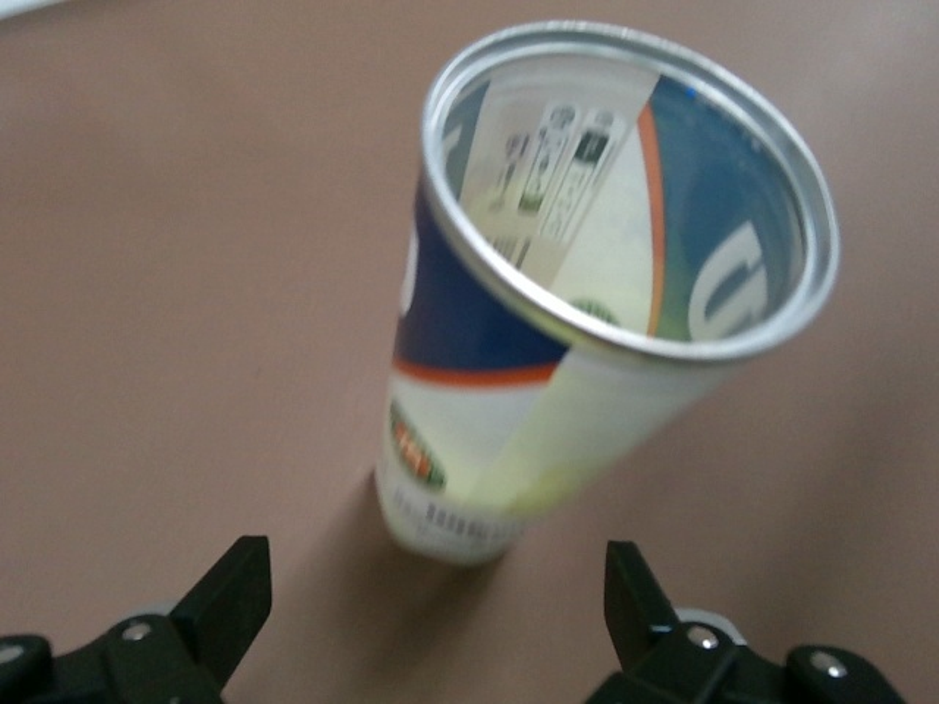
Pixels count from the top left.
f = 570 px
sideways and up-down end effector shift to the can: 2.1 in right / 3.8 in up
